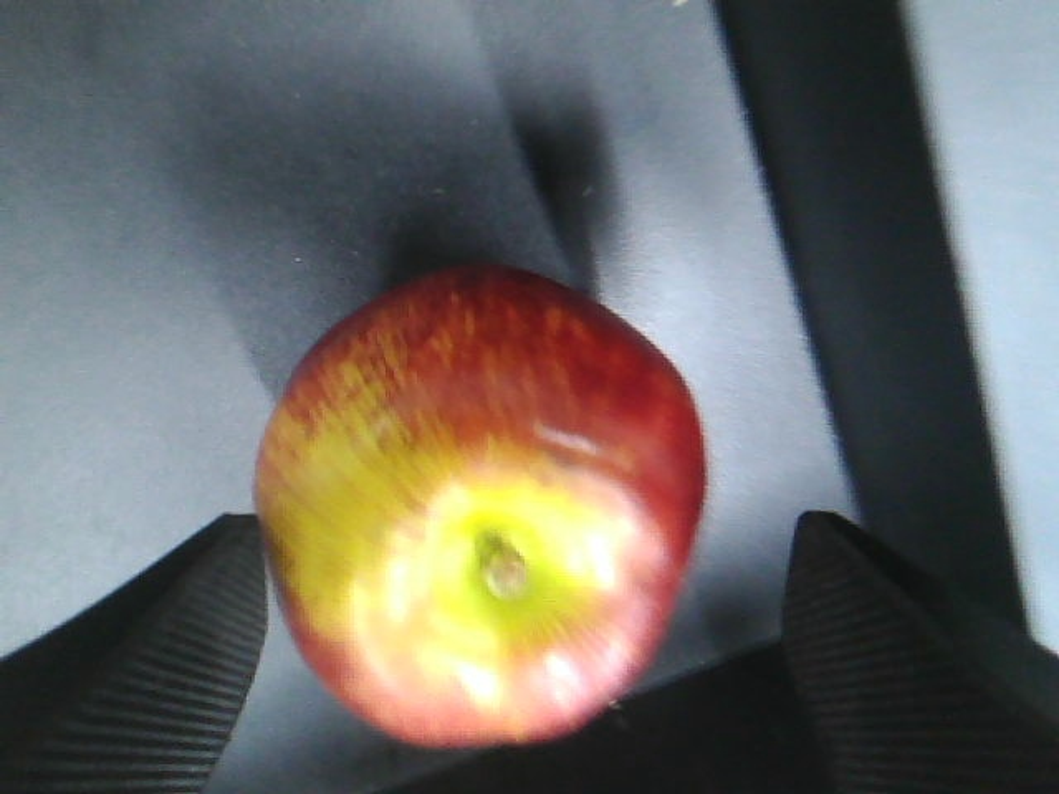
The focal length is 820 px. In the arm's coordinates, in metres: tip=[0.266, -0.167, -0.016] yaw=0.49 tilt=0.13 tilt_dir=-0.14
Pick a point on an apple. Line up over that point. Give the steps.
Apple: pixel (480, 488)
Spot straight below the gripper: (522, 579)
Gap right in the image ~ -0.006 m
Gap up in the image ~ 0.018 m
Image right, in the arm's axes = (cos(yaw), sin(yaw)) = (cos(0.49), sin(0.49)) = (0.882, 0.471)
Image up, in the arm's axes = (-sin(yaw), cos(yaw)) = (-0.471, 0.882)
Move = gap right * image right + gap up * image up = -0.006 * (0.882, 0.471) + 0.018 * (-0.471, 0.882) = (-0.014, 0.013) m
Target = tip + move = (0.266, -0.167) + (-0.014, 0.013) = (0.252, -0.154) m
Distance to move = sqrt((-0.014)**2 + 0.013**2) = 0.019 m
Lined up to begin with (within 0.02 m)? 0.019 < 0.02, so yes
